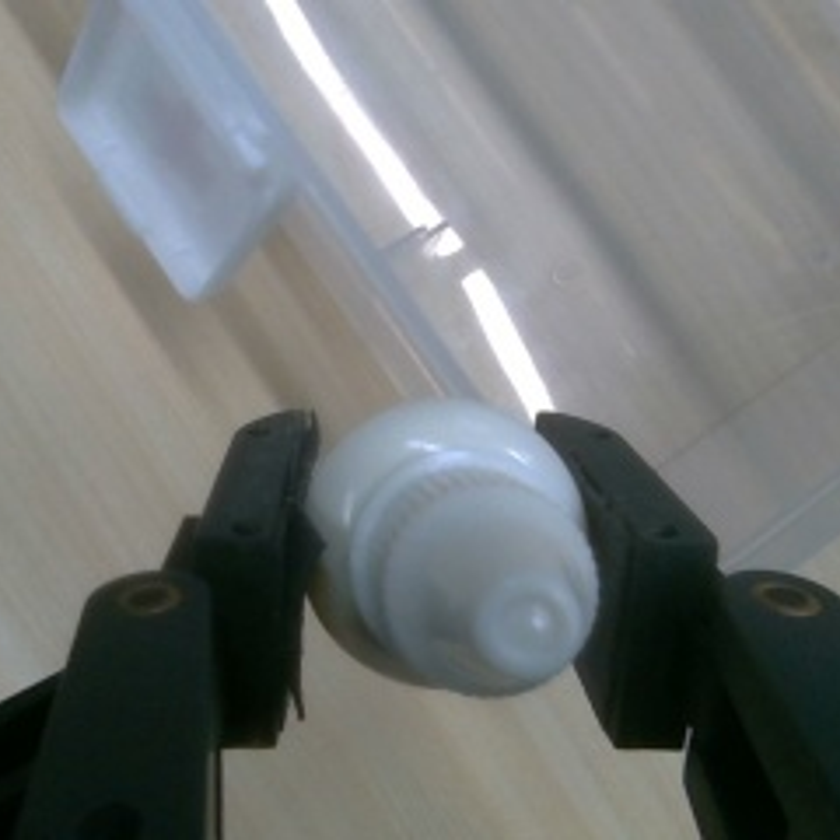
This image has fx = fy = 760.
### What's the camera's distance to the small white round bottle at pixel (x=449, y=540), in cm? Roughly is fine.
7 centimeters

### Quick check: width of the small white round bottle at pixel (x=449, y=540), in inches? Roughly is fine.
1 inch

